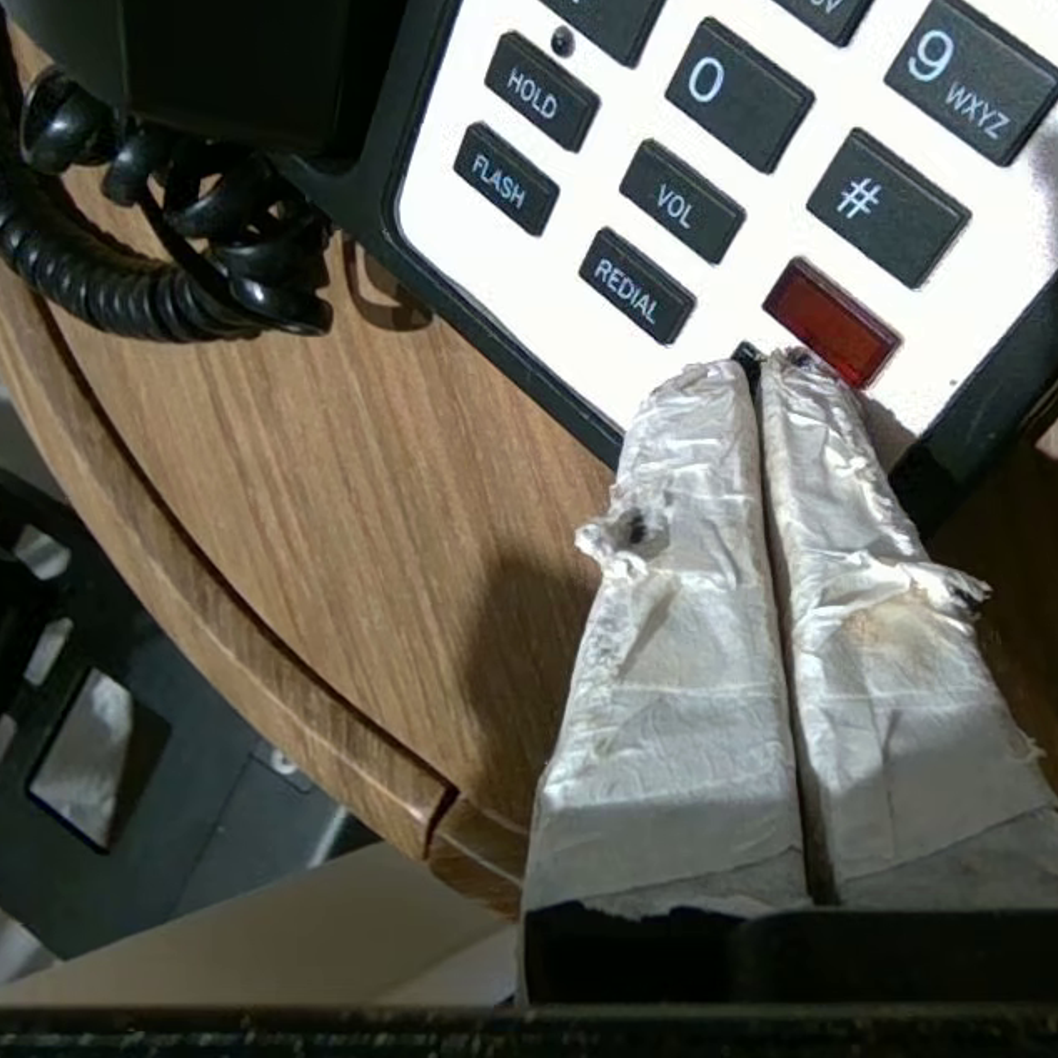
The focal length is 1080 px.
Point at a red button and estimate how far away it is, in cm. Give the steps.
Pixel: (830, 321)
Opposite edges: (779, 279), (881, 367)
Apparent size = √((881 - 779)² + (367 - 279)²) = 135 px
True size ≈ 1.5 cm
Distance = focal length × true size / apparent size = 1080 × 1.5 / 135 = 12.0 cm
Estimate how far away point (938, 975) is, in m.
0.07
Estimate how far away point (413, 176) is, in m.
0.15
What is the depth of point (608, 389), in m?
0.14
